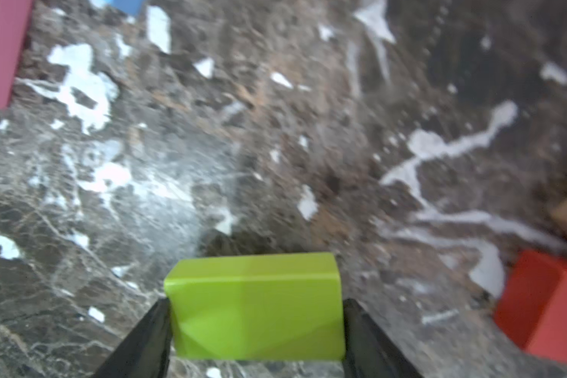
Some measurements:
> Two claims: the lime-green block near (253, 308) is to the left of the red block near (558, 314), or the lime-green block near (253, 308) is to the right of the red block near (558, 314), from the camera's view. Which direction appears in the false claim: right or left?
right
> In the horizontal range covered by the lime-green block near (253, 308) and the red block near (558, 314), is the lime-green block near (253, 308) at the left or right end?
left
